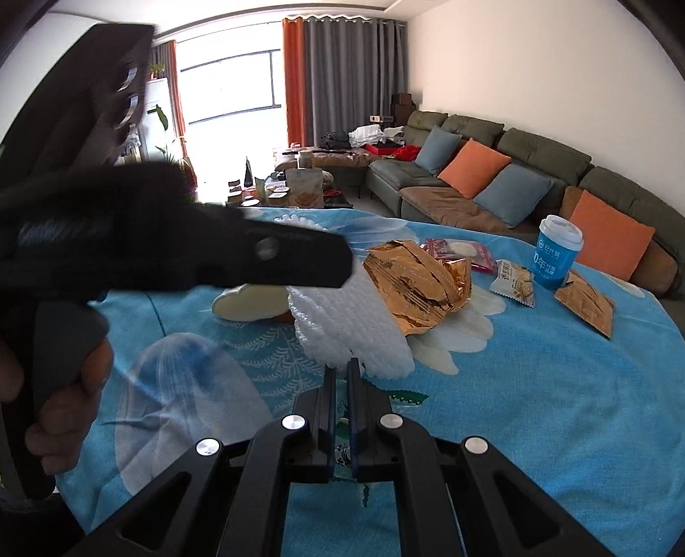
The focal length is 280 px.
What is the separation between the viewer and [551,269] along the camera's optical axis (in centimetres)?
25.1

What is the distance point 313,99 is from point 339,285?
3.88 m

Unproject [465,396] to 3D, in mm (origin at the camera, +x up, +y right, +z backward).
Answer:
(-79, 85, -162)

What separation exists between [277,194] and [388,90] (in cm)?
324.8

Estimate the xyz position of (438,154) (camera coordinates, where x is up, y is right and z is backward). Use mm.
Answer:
(985, 745, -1909)

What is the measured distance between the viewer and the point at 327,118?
10.809 feet

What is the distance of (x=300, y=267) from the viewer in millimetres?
73

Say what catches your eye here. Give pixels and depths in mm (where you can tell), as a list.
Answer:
- blue flowered tablecloth [537, 416]: 139 mm
- white foam net sleeve [349, 328]

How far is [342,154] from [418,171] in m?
0.82

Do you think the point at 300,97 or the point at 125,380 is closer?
the point at 125,380

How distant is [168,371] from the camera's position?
17.8 cm

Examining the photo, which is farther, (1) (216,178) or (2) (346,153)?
(1) (216,178)

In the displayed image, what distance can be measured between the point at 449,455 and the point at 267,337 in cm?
17.3

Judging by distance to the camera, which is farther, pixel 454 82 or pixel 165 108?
pixel 165 108

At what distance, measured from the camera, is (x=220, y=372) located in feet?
0.60

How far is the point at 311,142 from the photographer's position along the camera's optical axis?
342.6cm

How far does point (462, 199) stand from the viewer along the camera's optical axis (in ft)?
4.92

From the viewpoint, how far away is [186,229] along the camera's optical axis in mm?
48
